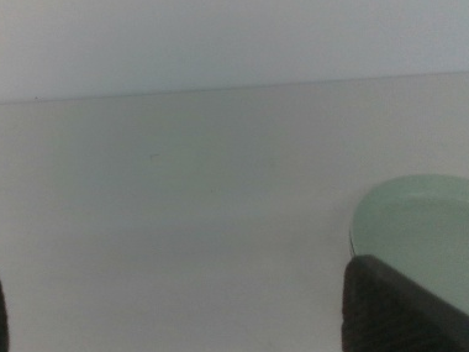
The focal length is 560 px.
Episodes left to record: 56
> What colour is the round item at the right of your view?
Pale green
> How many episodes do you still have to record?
56 episodes
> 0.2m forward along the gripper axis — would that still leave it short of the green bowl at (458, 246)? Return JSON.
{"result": true}
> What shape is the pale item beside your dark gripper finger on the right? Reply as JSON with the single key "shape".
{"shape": "round"}
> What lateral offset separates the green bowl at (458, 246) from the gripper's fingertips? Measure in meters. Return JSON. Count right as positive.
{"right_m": 0.241}
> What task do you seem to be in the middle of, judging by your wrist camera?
Reaching toward a dish
